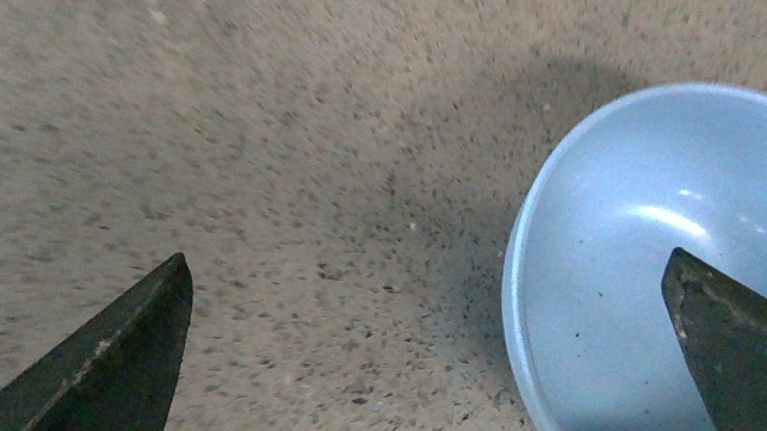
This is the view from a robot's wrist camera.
Exercise: find the lateral displacement from the fingertips to the blue bowl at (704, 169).
[a] right by 0.112 metres
[b] left by 0.112 metres
Answer: a
After going 0.17 metres forward, am I still short of the blue bowl?
[a] Yes
[b] No
Answer: b
